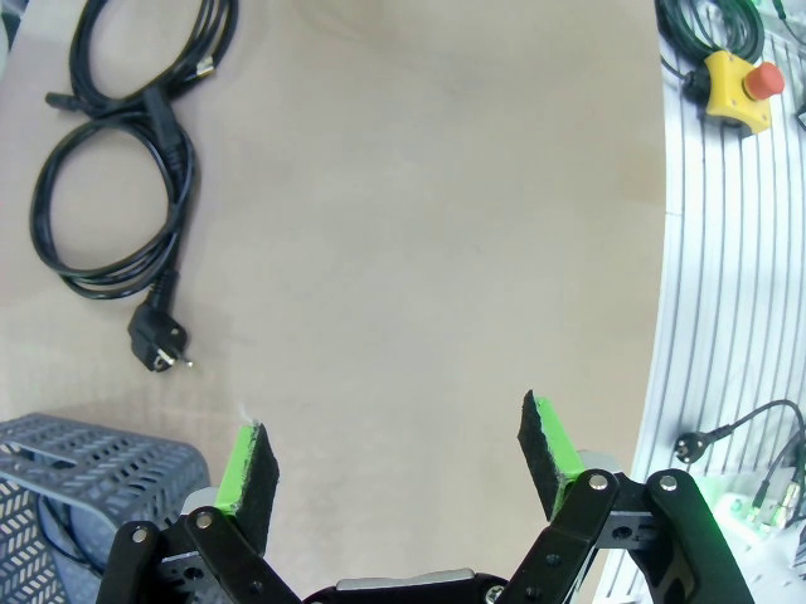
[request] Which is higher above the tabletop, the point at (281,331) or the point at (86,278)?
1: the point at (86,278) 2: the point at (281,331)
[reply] 1
